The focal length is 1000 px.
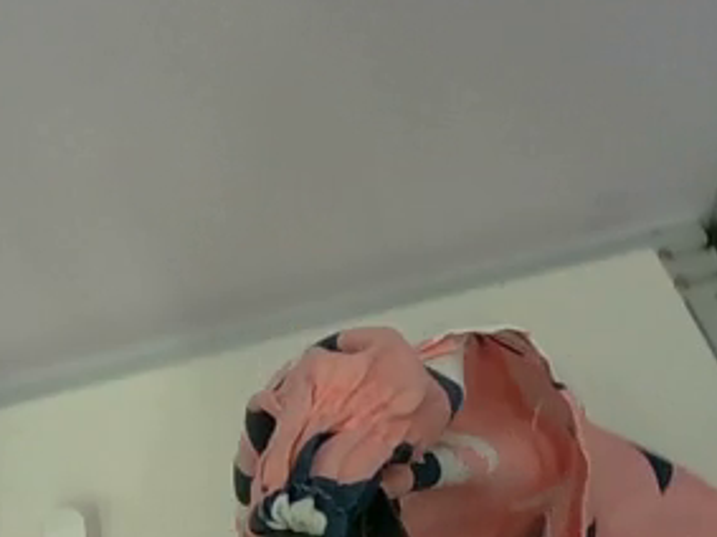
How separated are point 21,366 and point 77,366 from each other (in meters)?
0.043

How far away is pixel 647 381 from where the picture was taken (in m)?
0.671

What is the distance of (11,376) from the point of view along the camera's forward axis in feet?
2.390

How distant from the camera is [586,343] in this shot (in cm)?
69.7

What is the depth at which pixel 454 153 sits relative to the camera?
0.685 meters

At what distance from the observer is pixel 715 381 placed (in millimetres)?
666

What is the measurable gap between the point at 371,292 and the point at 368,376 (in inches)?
24.64

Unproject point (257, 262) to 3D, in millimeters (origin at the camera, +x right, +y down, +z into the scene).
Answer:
(-73, -3, 716)

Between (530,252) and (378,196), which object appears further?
(530,252)

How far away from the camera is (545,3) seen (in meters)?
0.615

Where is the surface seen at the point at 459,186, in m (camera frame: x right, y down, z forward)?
(0.071, -0.056, 0.709)

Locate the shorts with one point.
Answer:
(545,523)

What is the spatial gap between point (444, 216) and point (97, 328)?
0.872 feet

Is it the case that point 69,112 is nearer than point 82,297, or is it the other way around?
point 69,112

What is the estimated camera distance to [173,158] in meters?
0.630

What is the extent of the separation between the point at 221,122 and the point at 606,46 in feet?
0.815

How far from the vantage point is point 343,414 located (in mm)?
121

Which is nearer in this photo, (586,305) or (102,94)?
(102,94)
